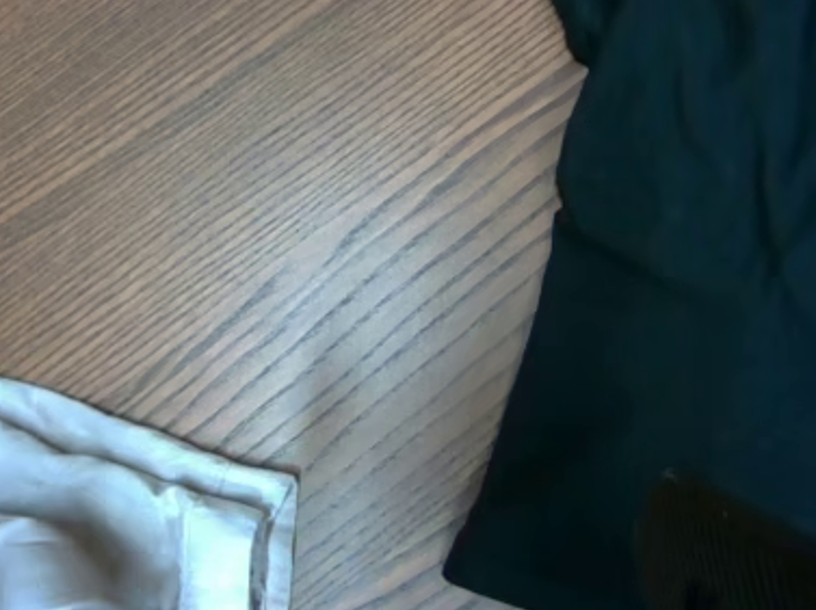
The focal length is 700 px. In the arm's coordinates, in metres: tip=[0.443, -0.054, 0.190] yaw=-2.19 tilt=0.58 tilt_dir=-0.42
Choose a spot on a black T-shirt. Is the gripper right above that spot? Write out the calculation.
Black T-shirt: pixel (769, 347)
Where the gripper would land: (373, 398)
Offset right in the image ≈ 0.149 m
Offset up in the image ≈ 0.022 m
Image right, in the arm's axes = (cos(yaw), sin(yaw)) = (cos(-2.19), sin(-2.19)) = (-0.580, -0.814)
Image up, in the arm's axes = (-sin(yaw), cos(yaw)) = (0.814, -0.580)
Move = offset right · image right + offset up · image up = 0.149 · (-0.580, -0.814) + 0.022 · (0.814, -0.580) = (-0.069, -0.134) m
Target = tip + move = (0.443, -0.054) + (-0.069, -0.134) = (0.374, -0.188) m
Distance to move = √((-0.069)² + (-0.134)²) = 0.151 m
Lined up (within 0.02 m)? 0.151 ≥ 0.02, so no
